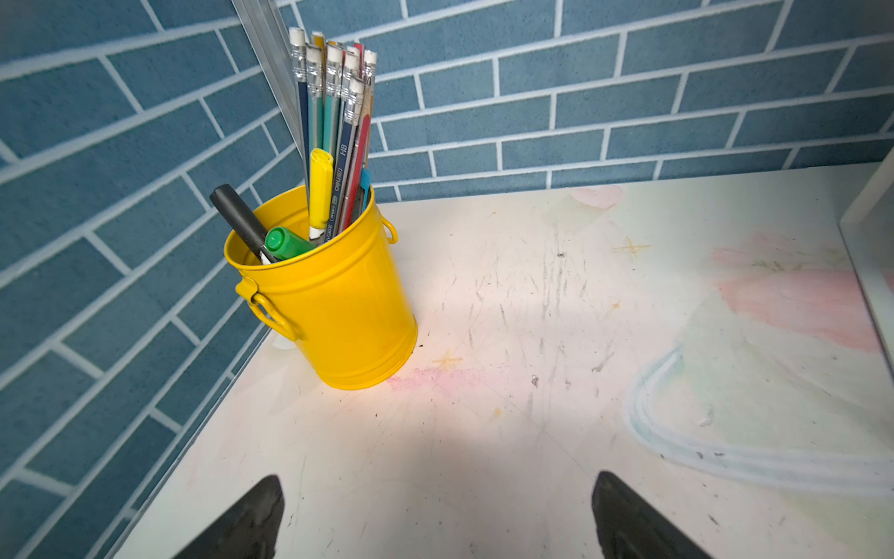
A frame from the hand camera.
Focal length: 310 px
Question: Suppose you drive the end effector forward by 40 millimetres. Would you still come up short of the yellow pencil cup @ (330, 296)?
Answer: Yes.

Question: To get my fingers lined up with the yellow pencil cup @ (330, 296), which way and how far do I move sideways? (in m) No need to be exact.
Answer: left 0.06

